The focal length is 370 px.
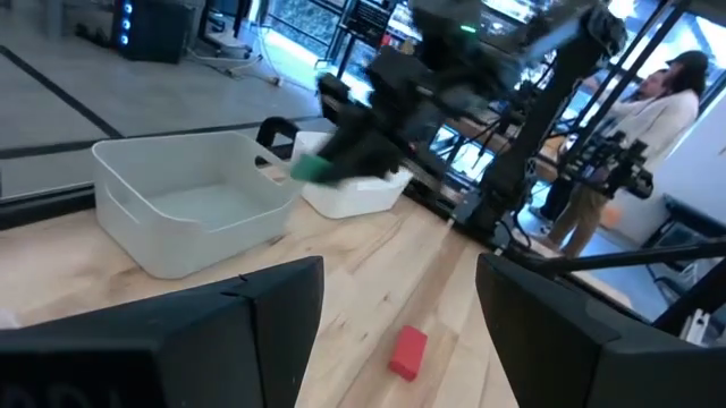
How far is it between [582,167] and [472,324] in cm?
212.7

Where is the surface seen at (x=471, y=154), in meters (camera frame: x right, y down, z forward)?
(0.883, -0.447, 3.106)

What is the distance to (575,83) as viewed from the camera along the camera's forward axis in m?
0.573

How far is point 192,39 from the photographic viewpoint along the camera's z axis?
3396 millimetres

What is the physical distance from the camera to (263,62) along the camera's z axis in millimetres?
4040

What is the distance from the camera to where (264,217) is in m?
0.413

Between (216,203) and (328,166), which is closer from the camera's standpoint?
(328,166)

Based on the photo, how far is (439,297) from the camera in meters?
0.521

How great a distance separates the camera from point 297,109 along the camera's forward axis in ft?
11.292

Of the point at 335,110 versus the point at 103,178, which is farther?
the point at 335,110

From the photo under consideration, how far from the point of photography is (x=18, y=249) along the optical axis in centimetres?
31.4

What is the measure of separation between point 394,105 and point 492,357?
0.334 meters

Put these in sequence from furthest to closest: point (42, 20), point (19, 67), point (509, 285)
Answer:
point (42, 20) > point (19, 67) > point (509, 285)

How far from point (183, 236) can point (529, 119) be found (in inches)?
22.54

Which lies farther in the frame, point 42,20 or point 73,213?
point 42,20

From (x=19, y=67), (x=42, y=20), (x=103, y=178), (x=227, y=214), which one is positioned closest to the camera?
(x=103, y=178)

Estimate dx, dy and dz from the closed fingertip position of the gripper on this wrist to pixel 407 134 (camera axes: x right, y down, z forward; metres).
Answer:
(0.030, -0.091, 0.252)

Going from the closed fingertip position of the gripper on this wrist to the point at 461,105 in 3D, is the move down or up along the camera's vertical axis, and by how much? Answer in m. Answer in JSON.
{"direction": "up", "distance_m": 0.130}

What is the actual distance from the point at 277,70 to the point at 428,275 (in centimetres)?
395.3

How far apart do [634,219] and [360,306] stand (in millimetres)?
4808

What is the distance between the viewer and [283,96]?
11.722 feet

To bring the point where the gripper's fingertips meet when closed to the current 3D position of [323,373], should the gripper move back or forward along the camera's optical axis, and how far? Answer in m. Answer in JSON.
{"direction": "forward", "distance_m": 0.232}

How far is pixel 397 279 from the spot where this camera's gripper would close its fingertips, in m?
0.415

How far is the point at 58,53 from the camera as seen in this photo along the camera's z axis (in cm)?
241.1

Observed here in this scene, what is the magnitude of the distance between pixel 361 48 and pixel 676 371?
15.396ft

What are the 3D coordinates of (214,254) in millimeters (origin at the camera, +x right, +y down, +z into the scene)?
(-158, 49, 382)

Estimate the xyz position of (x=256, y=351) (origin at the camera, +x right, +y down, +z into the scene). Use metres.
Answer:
(-0.018, 0.024, 0.061)
